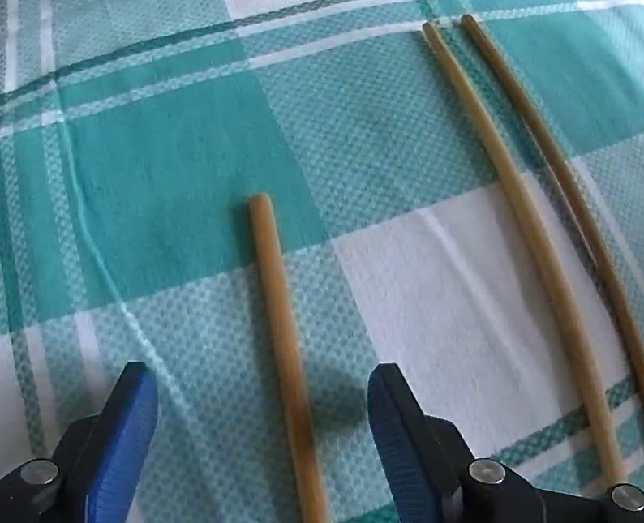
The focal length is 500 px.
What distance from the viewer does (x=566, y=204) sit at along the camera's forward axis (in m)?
0.158

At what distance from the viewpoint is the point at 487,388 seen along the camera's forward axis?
0.135m

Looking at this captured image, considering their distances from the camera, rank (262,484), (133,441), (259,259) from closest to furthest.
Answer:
(133,441), (262,484), (259,259)

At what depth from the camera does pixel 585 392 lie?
0.436 feet

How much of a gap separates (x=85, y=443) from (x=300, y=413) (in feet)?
0.192

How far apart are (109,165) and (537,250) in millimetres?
140

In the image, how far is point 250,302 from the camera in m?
0.138

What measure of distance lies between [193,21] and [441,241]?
0.413 feet

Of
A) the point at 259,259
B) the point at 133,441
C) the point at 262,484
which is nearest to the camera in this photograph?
the point at 133,441

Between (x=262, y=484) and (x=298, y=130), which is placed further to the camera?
(x=298, y=130)

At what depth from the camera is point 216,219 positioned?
146 millimetres

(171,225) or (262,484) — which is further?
(171,225)

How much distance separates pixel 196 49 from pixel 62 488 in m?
0.155

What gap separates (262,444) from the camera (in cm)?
12.4

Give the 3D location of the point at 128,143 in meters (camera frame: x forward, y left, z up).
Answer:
(0.154, 0.063, 0.039)

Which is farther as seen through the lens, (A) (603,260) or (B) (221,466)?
(A) (603,260)

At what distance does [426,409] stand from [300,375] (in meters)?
0.036

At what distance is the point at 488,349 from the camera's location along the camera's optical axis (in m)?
0.139

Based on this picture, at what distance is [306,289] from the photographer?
0.463ft

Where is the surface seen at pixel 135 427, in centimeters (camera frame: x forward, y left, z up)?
(10.0, 4.0, -3.7)

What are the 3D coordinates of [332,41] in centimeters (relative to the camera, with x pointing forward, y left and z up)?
(17.7, -0.5, 8.3)

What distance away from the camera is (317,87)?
168mm

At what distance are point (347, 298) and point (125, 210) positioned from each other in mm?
72
